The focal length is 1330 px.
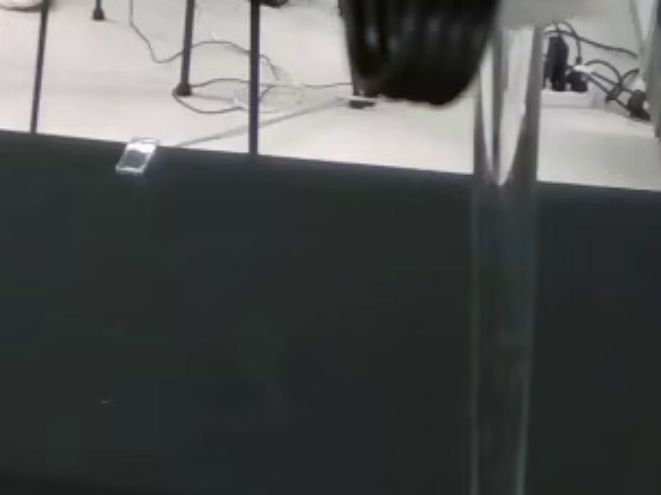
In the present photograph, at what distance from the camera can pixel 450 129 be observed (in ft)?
8.494

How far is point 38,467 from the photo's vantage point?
604mm

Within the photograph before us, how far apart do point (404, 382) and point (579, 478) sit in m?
0.104

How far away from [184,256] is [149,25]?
2.178 meters

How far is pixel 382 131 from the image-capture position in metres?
2.566

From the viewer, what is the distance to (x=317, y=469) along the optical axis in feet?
2.004

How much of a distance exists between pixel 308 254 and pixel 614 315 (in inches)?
6.94

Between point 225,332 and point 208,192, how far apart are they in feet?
0.495

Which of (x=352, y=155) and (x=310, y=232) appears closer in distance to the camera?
(x=310, y=232)

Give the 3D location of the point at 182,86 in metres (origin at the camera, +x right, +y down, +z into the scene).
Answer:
(-0.287, -0.312, 2.611)

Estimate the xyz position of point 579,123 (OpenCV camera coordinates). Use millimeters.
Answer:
(487, -243, 2642)

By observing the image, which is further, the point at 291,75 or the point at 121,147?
the point at 291,75

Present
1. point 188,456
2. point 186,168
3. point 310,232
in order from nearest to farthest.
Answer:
1. point 188,456
2. point 310,232
3. point 186,168

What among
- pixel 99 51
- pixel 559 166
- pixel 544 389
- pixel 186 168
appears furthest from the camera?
pixel 99 51

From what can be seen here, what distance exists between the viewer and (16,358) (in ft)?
2.211

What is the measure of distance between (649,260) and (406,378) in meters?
0.191

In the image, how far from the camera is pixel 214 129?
248.1 centimetres

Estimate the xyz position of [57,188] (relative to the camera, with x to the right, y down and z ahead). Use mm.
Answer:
(-167, -36, 822)

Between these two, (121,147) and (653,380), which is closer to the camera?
(653,380)

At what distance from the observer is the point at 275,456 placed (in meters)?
0.617

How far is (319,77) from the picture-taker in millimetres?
2756

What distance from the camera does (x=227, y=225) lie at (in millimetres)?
793

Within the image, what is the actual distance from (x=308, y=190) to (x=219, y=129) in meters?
1.667
